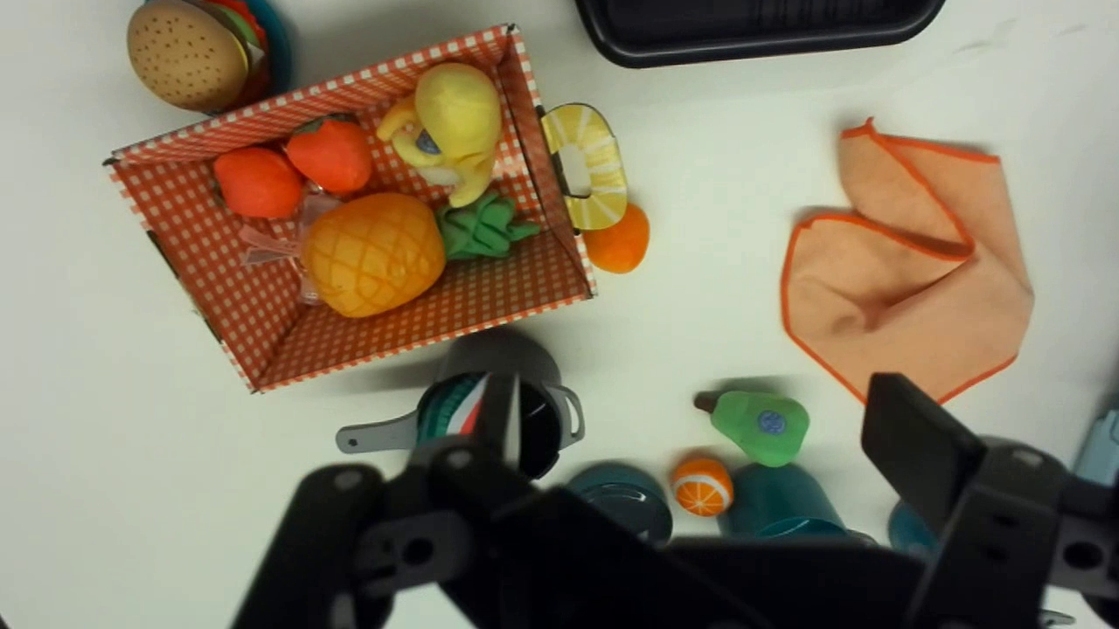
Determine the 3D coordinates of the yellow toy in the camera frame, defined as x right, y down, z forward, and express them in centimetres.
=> -5.8, -11.3, 35.9
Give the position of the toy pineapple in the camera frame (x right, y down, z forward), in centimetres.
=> -12.2, -4.2, 42.1
